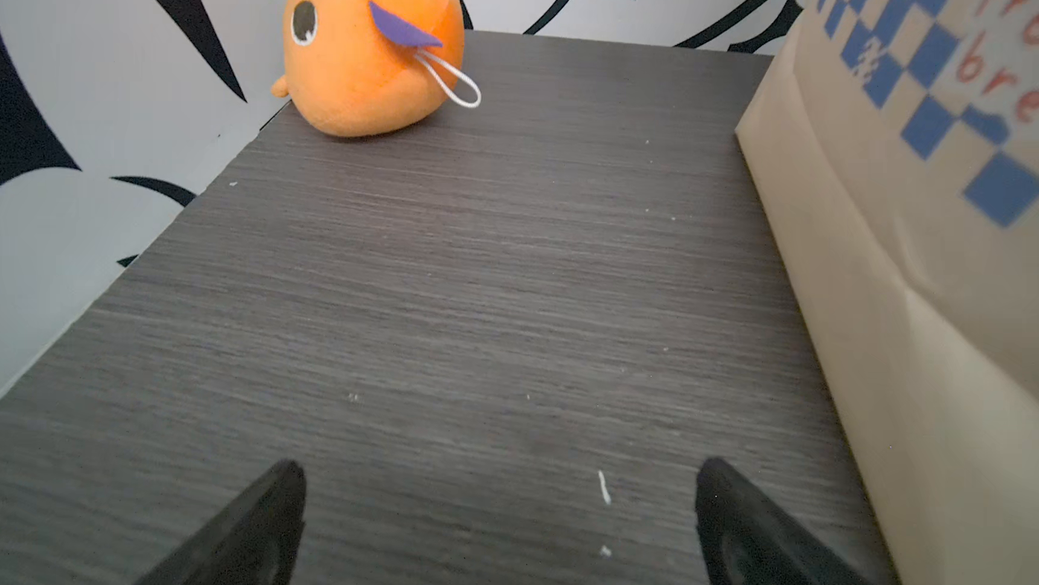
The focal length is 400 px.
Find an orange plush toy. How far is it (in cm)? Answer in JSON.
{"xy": [371, 40], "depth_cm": 21.4}
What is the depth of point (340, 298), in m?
0.197
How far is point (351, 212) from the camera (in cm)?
23.7
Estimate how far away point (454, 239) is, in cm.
22.2
